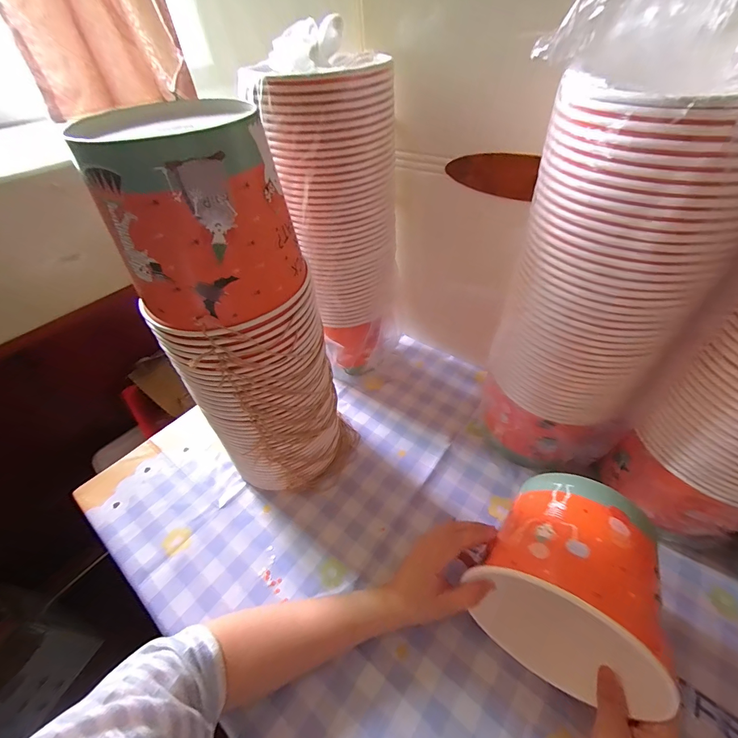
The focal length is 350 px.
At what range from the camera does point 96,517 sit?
0.467 meters

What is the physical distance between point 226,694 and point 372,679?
0.139 m

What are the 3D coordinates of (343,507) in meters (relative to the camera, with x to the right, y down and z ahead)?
(-0.035, 0.189, 0.473)

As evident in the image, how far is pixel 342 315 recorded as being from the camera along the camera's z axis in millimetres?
514

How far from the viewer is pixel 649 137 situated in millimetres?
215

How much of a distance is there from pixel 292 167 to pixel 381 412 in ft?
1.219

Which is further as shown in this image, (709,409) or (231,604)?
(231,604)

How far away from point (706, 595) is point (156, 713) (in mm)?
540

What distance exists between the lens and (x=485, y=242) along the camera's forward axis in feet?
2.134

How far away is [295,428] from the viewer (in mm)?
413

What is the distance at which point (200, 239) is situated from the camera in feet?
0.798

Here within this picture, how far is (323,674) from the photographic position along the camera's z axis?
353 millimetres

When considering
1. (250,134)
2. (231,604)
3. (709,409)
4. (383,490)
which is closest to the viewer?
(250,134)

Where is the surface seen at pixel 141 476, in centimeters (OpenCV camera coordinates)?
(-33.8, 15.9, 51.3)

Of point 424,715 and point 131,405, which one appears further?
point 131,405

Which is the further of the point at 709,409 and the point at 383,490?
the point at 383,490

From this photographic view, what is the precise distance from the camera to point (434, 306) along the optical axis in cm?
71.3

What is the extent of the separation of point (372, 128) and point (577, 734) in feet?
2.039

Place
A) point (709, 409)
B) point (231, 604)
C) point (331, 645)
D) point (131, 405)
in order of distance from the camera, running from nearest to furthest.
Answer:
point (709, 409), point (331, 645), point (231, 604), point (131, 405)

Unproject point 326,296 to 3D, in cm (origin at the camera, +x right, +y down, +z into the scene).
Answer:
(-5.9, -10.1, 47.6)

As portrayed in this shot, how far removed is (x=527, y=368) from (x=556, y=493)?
13.1 cm

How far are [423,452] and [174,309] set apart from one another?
1.259ft

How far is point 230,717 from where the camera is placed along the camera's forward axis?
1.080 ft
